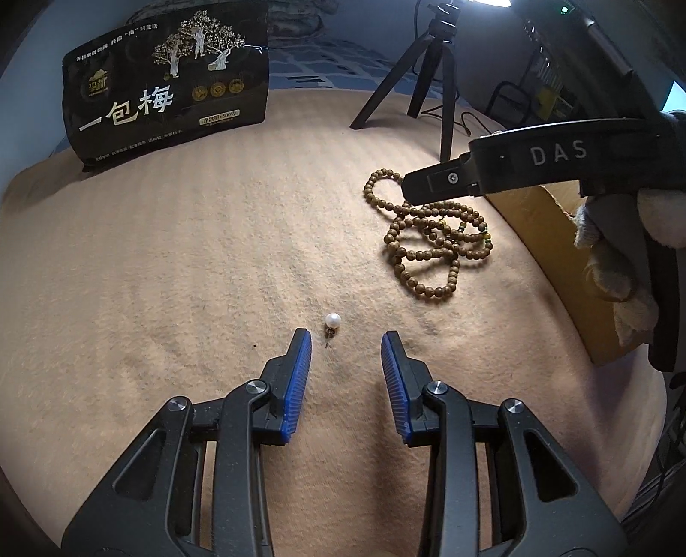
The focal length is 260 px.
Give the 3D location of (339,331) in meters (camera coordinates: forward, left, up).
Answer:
(0.141, 0.003, -0.033)

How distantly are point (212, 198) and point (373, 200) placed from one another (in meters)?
0.127

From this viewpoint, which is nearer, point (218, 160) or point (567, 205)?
point (218, 160)

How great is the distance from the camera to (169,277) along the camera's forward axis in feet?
0.457

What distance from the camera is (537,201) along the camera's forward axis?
18.1 cm

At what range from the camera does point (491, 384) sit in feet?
0.441

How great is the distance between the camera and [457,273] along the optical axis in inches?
7.04

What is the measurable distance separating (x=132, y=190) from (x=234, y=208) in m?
0.114

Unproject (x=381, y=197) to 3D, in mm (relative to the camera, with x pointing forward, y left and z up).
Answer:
(213, -31, 61)

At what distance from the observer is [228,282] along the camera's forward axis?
0.146m

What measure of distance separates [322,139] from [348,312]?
196 millimetres

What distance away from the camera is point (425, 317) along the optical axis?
15.5cm

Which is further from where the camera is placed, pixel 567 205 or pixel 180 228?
pixel 567 205

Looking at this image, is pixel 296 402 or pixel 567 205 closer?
pixel 296 402

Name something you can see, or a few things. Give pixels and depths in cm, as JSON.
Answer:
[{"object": "tan blanket", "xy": [172, 266], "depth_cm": 14.4}, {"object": "small white pearl earring", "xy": [332, 320], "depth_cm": 14.0}, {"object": "black snack bag", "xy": [167, 82], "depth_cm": 16.7}]

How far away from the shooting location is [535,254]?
0.672 ft

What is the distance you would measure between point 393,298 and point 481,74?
2142 mm

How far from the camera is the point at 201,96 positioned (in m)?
0.198
